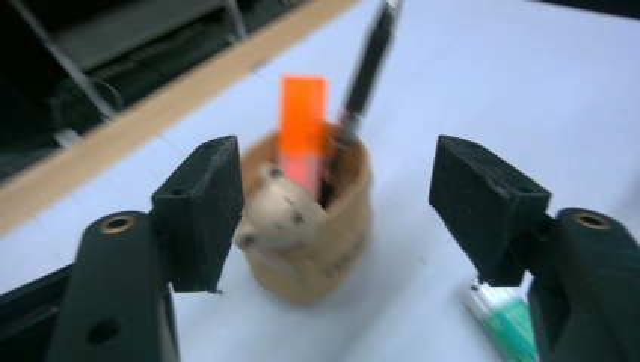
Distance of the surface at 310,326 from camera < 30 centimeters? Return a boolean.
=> true
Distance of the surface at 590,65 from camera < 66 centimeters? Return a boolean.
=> true
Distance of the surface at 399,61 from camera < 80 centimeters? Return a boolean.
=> true
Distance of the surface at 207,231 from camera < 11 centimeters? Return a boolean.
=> true
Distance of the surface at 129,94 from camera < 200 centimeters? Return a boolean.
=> true
